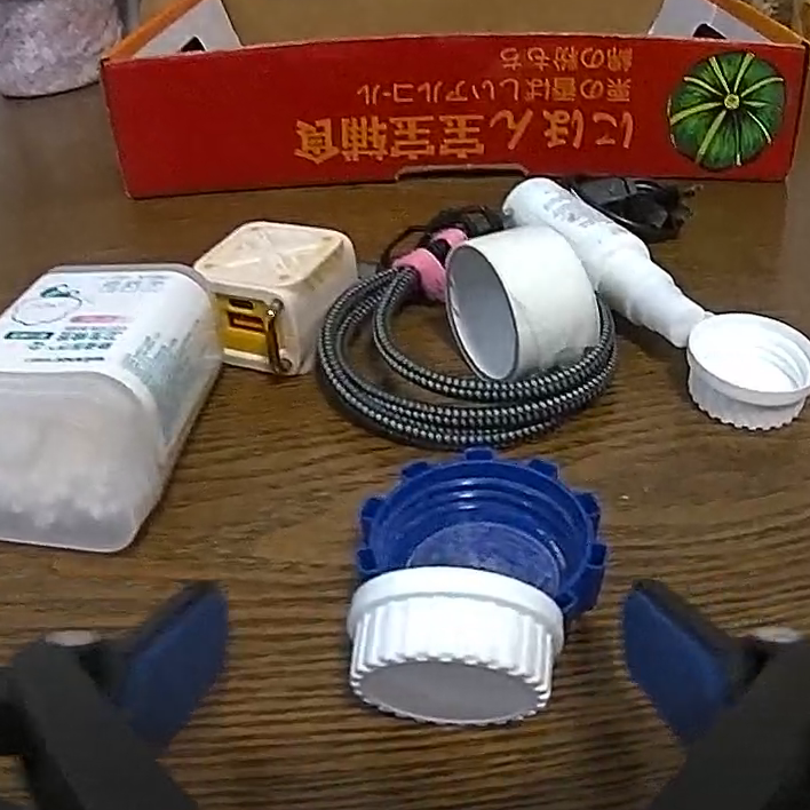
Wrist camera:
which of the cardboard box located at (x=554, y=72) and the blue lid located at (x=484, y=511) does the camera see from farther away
The cardboard box is further away.
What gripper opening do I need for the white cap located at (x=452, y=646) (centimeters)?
roughly 3.7 centimeters
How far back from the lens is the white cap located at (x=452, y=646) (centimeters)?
The depth is 14.1 centimeters.
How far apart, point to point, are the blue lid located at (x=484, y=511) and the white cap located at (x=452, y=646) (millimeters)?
~55 millimeters
